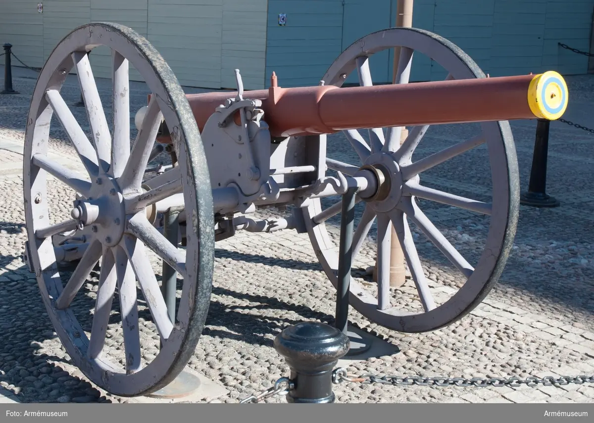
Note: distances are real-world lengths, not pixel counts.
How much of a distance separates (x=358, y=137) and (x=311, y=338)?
6.87 feet

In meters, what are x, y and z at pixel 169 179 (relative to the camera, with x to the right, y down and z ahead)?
(-0.58, -0.15, 3.52)

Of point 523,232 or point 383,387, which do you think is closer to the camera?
point 383,387

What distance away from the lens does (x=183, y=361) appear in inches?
107

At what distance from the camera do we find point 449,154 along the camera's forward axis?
3.90m

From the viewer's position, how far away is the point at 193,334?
268 cm

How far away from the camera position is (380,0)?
15539 millimetres

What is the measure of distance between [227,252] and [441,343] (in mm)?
1921

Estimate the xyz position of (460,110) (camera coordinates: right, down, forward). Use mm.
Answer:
(592, -367, 2822)

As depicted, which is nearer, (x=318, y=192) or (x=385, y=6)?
(x=318, y=192)

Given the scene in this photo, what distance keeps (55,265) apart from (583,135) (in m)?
9.34

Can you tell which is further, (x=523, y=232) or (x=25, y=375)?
(x=523, y=232)

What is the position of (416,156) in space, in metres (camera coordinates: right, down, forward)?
(1.36, -0.63, 8.88)

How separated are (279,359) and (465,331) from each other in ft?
3.56

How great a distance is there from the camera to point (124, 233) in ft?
10.2

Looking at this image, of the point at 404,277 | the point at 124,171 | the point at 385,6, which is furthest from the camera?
the point at 385,6

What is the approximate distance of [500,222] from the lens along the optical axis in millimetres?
3562

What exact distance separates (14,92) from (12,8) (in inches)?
251

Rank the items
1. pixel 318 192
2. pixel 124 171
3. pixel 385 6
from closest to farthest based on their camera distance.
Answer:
pixel 124 171, pixel 318 192, pixel 385 6

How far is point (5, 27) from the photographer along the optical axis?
19.3m

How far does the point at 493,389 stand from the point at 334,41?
12.5 metres

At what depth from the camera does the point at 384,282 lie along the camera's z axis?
4.12m

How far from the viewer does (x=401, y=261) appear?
487 centimetres
